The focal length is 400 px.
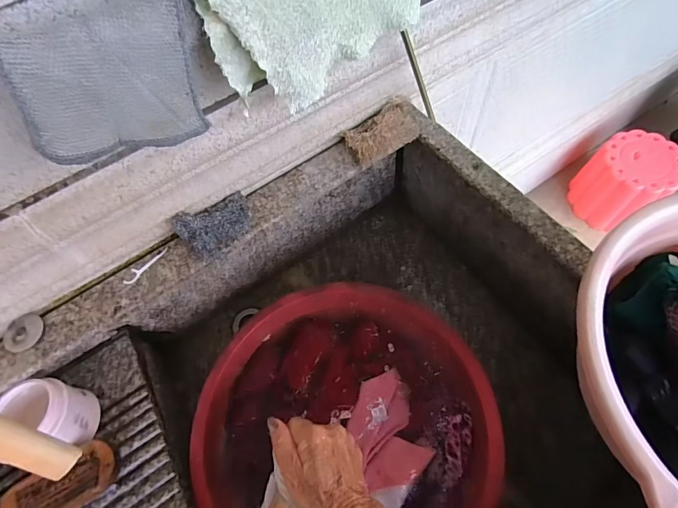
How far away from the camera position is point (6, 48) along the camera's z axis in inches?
9.97

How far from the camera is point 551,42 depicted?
2.415 feet

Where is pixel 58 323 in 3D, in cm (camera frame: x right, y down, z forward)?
(-35.2, 8.7, 49.9)

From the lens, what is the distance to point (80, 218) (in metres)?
0.42

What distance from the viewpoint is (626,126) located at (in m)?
1.39

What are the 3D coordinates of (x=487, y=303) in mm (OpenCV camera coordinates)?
(251, 84, 669)

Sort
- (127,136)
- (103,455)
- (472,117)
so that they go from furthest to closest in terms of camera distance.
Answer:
1. (472,117)
2. (103,455)
3. (127,136)

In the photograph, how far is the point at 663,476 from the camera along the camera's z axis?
0.27 m

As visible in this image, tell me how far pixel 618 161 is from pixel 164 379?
4.232ft

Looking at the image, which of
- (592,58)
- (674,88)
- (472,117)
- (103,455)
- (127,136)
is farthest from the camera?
(674,88)

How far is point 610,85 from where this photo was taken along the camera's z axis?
105.4 centimetres

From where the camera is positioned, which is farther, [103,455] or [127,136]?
[103,455]

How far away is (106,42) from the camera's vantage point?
0.915 ft

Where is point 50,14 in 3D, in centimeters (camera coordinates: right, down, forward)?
(-21.9, -18.2, 30.1)

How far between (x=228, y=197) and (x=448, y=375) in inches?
15.10

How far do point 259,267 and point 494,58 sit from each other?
1.747 feet

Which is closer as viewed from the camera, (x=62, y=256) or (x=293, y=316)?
(x=62, y=256)

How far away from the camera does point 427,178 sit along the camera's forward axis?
2.160 feet

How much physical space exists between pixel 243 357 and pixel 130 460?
179 mm

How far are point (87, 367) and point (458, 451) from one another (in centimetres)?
52.9

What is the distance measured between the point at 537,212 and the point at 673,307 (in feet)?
0.63

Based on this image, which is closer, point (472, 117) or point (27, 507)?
point (27, 507)

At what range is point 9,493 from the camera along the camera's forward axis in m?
0.46
